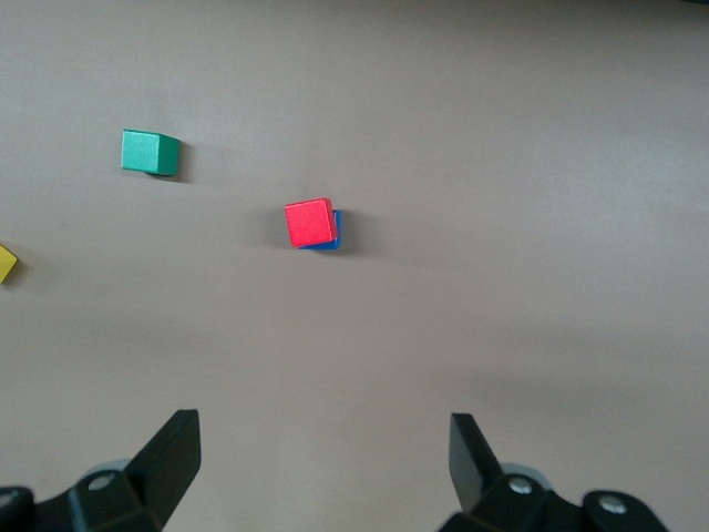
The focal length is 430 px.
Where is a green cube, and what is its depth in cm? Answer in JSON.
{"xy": [149, 152], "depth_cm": 53.5}
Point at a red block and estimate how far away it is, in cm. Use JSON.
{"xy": [308, 218], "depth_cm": 48.8}
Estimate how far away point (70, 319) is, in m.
0.627
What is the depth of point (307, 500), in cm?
64.5
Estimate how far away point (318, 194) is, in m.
0.579
